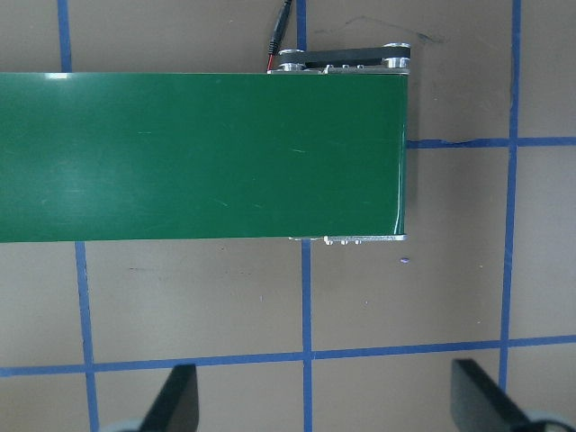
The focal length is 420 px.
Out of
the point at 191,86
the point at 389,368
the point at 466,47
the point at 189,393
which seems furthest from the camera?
the point at 389,368

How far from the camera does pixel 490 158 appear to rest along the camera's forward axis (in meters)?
0.472

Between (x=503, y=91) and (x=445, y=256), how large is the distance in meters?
0.195

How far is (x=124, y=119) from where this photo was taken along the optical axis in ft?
1.215

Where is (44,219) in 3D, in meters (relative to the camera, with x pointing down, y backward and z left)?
(0.003, -0.375, 0.223)

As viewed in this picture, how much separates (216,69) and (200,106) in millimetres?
84

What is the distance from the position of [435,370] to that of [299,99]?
0.357 metres

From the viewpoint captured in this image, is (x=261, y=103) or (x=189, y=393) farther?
(x=261, y=103)

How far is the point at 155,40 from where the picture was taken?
1.405 feet

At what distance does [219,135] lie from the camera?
1.240 feet

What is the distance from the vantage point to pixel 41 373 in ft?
1.521

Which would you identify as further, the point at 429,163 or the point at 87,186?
the point at 429,163

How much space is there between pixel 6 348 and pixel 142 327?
0.492 ft

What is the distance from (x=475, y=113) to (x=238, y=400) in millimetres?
425

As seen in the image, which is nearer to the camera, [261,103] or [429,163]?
[261,103]

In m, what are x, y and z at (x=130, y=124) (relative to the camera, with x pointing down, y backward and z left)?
(-0.081, -0.371, 0.144)

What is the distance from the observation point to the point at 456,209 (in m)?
0.477

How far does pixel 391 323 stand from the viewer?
488 mm

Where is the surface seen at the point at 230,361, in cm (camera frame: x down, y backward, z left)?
(16.8, -47.9, 7.0)

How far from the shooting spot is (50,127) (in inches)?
14.42

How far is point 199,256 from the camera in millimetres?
460

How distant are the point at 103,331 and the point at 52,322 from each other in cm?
5.5

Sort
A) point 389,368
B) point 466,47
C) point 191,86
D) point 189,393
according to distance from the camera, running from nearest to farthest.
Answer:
point 189,393 < point 191,86 < point 466,47 < point 389,368
